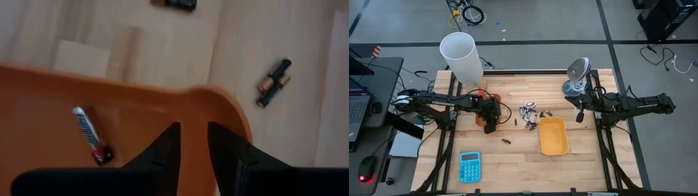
### I'd like the distance from the camera to the orange tray @ column 180, row 109.
152 millimeters

### Compute the depth of point column 53, row 21 in camera coordinates.
146 millimeters

### So which is further, point column 251, row 156 or point column 143, row 49?
point column 143, row 49

### Is point column 77, row 55 more distant from the camera than 300 millimeters?
no

### Which is nearer to the camera, would you say: point column 237, row 168 or point column 157, row 55?
point column 237, row 168

### Quick check: how far is point column 98, row 66 from the orange tray @ column 180, row 109?
80 millimeters

### Find the depth of point column 98, row 66.
152 millimeters

